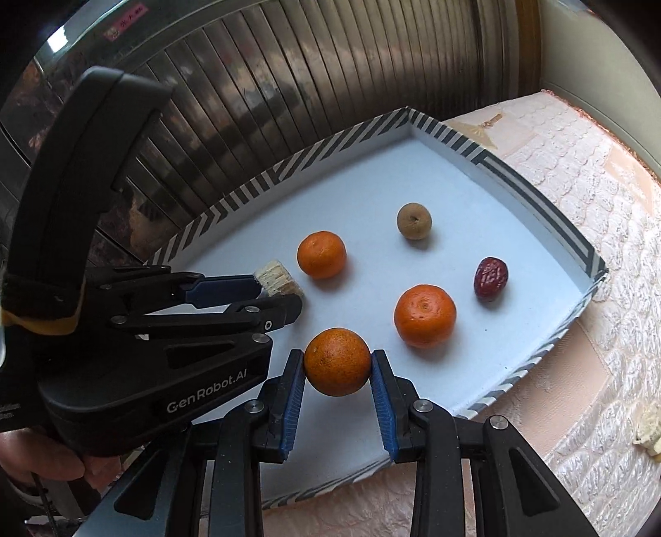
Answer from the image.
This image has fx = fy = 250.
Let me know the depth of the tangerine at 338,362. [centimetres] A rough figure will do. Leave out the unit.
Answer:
10
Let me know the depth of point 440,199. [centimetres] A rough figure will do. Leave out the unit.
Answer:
18
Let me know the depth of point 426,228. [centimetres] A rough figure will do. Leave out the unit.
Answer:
15
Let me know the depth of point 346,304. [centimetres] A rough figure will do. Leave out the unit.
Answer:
16
